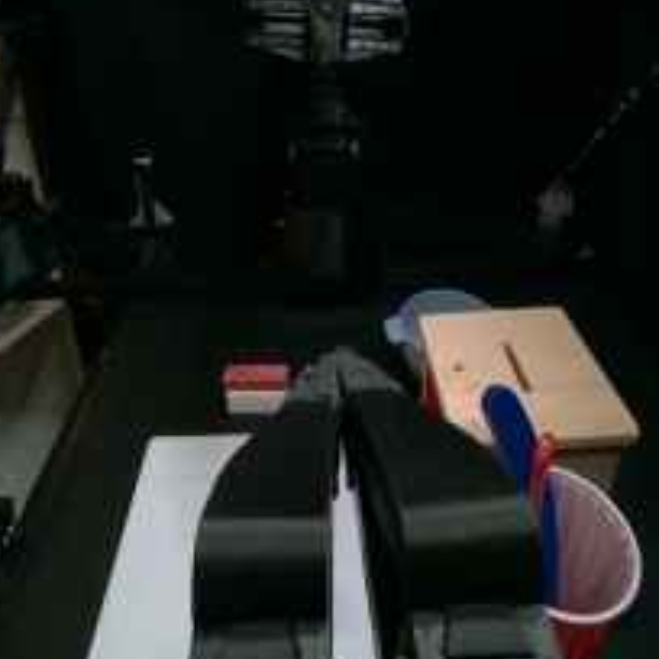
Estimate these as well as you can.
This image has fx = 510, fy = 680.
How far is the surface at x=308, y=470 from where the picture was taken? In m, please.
0.086 m
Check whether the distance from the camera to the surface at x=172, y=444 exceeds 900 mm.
no
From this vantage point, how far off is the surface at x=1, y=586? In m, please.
0.432 m
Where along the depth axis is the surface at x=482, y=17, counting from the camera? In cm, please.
84.1 cm
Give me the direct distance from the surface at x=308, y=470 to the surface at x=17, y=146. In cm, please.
102.8 cm
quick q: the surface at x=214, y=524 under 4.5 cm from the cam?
no
